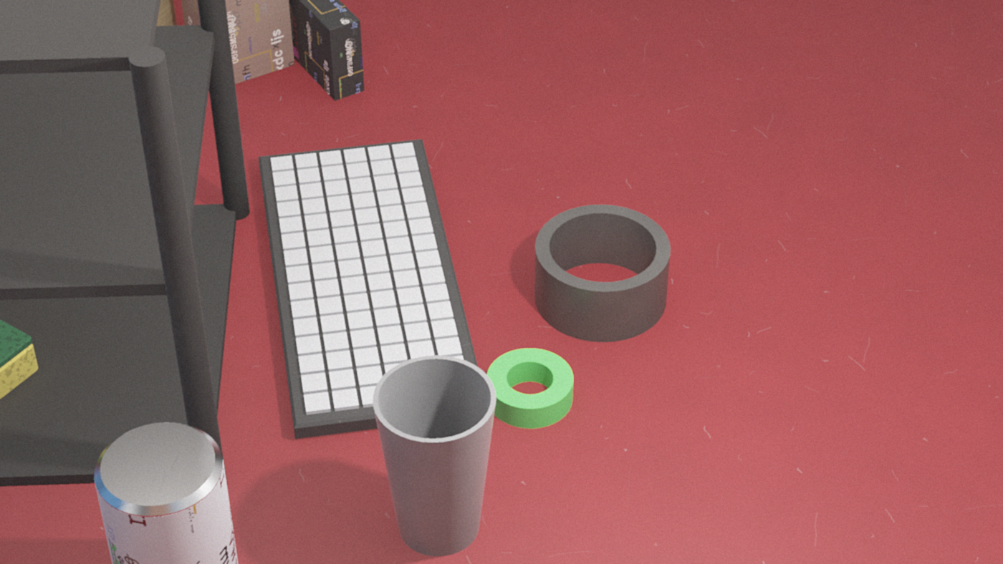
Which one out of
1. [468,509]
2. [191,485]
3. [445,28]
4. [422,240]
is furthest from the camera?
[445,28]

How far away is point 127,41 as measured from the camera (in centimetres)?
100.8

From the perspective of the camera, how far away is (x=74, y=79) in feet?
4.14

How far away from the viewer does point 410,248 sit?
137.1cm

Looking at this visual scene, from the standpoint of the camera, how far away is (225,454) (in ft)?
4.05

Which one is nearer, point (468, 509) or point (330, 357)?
point (468, 509)

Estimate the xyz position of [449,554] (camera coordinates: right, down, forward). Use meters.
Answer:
(-0.033, 0.171, 1.167)

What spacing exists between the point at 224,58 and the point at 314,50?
21.5 cm

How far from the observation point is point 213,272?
1.36 meters

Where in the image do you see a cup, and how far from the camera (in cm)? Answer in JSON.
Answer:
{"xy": [440, 467], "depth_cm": 110.1}

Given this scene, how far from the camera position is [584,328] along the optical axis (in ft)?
4.29

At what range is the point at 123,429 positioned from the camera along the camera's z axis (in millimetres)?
1239

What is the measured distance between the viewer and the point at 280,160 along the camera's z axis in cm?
144.6

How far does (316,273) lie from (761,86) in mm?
434

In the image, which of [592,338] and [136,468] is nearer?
[136,468]

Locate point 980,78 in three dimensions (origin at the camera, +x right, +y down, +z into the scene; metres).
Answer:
(0.401, -0.170, 1.557)

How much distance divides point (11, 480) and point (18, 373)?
87 mm

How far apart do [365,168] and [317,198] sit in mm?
49
